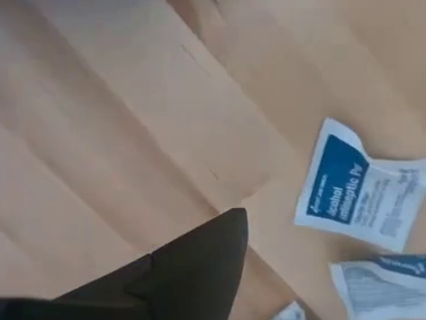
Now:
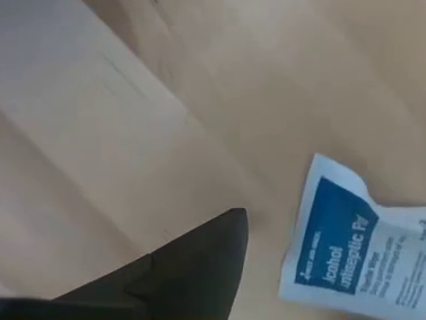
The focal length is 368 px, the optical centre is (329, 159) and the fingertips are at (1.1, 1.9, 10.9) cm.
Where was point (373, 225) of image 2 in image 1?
[365, 171]
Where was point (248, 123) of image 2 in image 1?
[278, 92]
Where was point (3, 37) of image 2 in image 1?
[108, 25]
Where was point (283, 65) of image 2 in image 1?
[304, 50]
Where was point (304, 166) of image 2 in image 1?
[317, 124]
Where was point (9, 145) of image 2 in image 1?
[107, 106]
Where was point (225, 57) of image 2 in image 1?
[263, 43]
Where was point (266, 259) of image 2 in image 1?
[285, 193]
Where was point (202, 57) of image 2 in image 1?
[247, 43]
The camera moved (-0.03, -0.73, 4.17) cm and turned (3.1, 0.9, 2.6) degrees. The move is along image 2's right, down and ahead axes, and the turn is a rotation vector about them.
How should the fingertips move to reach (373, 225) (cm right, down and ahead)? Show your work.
Match in image 1: (365, 171)
Lens distortion: small
With the camera's turn undone = (365, 171) rotated by (-3.1, -0.9, -2.6) degrees = (360, 189)
Shift in y = 189 - 225 = -36 px
Pixels from centre = 189 - 159 = 30 px
Depth = (focal length · move down - pixels from centre · move ahead) / shift = (368 · (-0.73) - 30 · 4.17) / (-36) = (-268.64 - 125.1) / (-36) = -393.74 / (-36) = 10.9 cm
Right of the camera = (x - centre x) · depth / focal length = (373 - 329) · 10.9 / 368 = 1.3 cm
Down from the camera = (y - centre y) · depth / focal length = (225 - 159) · 10.9 / 368 = 2.0 cm
From the fingertips = (right, down, depth) - fingertips = (1.3, 2.0, 10.9) - (1.1, 1.9, 10.9) = (0.2, 0.1, 0.0) cm
Between the fingers? yes
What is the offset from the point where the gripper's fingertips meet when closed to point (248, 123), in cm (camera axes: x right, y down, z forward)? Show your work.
Match in image 1: (278, 92)
Lens distortion: small
With the camera's turn undone = (278, 92) rotated by (-3.1, -0.9, -2.6) degrees = (270, 115)
Shift in x = 270 - 248 = 22 px
Pixels from centre = 270 - 329 = -59 px
Depth = (focal length · move right - pixels from centre · move ahead) / shift = (368 · (-0.03) - (-59) · 4.17) / 22 = (-11.04 - (-246.03)) / 22 = 234.99 / 22 = 10.7 cm
Right of the camera = (x - centre x) · depth / focal length = (248 - 329) · 10.7 / 368 = -2.4 cm
Down from the camera = (y - centre y) · depth / focal length = (123 - 159) · 10.7 / 368 = -1.0 cm
From the fingertips = (right, down, depth) - fingertips = (-2.4, -1.0, 10.7) - (1.1, 1.9, 10.9) = (-3.5, -2.9, -0.2) cm
Between the fingers? no
